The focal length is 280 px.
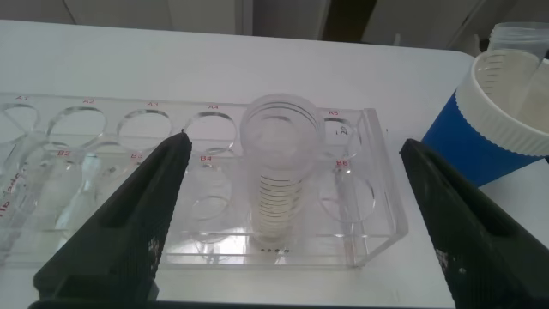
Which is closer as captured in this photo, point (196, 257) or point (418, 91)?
point (196, 257)

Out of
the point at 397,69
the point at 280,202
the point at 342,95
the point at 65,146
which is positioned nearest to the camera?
the point at 280,202

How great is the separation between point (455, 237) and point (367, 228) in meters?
0.057

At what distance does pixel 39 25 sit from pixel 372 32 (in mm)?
1371

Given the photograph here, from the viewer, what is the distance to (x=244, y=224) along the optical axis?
147mm

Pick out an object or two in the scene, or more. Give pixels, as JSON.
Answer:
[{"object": "clear rack", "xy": [184, 248]}]

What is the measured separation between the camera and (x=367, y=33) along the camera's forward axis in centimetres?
136.1

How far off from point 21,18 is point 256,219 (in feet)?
4.524

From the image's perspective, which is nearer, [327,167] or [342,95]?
[327,167]

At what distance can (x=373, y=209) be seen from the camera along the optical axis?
0.466 ft

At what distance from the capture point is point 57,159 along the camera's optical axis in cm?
14.2

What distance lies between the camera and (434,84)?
30.1 cm

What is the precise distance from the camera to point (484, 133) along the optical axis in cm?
17.1

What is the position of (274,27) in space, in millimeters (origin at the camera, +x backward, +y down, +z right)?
(-1108, -519, 6)

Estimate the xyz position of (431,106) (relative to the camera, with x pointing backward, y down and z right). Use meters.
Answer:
(-0.282, -0.052, 0.162)

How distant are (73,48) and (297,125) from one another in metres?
0.287

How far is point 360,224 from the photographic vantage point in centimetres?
14.2

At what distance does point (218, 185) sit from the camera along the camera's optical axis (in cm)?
14.6
